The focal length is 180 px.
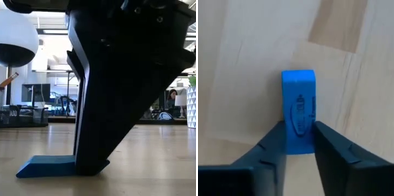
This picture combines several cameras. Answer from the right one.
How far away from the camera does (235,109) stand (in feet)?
0.34

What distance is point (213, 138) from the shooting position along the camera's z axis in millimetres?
102

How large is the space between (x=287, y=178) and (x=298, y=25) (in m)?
0.09

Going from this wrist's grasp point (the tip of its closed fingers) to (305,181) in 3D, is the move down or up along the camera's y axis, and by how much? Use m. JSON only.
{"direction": "down", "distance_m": 0.035}

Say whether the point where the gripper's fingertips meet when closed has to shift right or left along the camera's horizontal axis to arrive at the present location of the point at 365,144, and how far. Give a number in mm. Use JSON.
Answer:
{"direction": "right", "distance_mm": 41}

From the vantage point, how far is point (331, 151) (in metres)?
0.07

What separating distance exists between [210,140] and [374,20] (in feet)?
0.40

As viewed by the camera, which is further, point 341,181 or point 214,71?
point 214,71

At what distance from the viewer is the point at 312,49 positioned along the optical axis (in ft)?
0.35

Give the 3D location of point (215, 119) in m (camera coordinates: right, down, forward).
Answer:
(-0.048, 0.012, 0.102)

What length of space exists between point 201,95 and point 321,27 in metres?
0.08

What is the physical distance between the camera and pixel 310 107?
3.81 inches

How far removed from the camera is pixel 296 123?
0.317 feet

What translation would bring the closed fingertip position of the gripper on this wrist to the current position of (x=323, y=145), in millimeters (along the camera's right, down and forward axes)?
(10, 3, -27)

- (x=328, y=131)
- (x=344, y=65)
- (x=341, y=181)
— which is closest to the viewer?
(x=341, y=181)

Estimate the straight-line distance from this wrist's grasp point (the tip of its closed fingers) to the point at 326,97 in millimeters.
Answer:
24

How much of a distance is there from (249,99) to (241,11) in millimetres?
51

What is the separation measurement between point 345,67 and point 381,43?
0.03m

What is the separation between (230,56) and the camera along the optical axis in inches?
3.96

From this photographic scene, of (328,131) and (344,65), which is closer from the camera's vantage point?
(328,131)

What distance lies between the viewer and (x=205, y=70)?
0.325 feet

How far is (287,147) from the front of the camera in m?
0.10

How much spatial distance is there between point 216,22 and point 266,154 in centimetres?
8.0

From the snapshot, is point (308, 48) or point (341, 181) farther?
point (308, 48)

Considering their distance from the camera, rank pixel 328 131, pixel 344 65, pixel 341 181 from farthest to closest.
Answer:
1. pixel 344 65
2. pixel 328 131
3. pixel 341 181

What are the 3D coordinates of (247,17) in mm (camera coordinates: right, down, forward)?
(-28, -47, 100)

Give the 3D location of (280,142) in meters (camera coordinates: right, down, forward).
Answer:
(-0.007, 0.019, 0.075)
